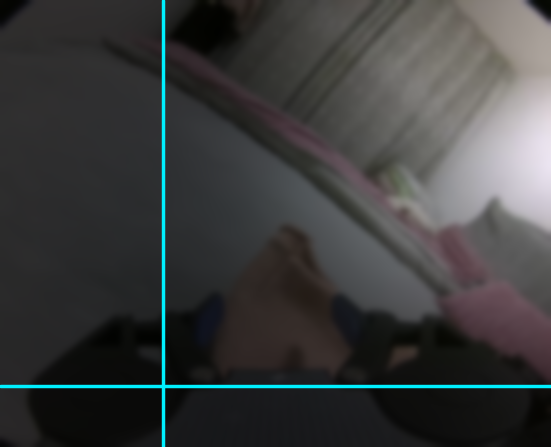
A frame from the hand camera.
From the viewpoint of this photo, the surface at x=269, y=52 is 1.9 m away.
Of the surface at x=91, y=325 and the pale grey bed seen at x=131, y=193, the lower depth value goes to the surface at x=91, y=325.
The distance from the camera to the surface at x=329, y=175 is 0.8 m.
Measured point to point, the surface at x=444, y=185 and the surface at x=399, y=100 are 0.9 m apart.
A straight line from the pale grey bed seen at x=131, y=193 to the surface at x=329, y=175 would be 0.6 m long.
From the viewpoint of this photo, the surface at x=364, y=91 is 1.9 m away.
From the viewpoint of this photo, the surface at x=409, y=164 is 2.2 m away.
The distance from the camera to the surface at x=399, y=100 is 1.9 m.
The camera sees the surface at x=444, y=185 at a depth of 2.0 m.
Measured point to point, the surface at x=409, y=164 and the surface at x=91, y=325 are 2.6 m apart.
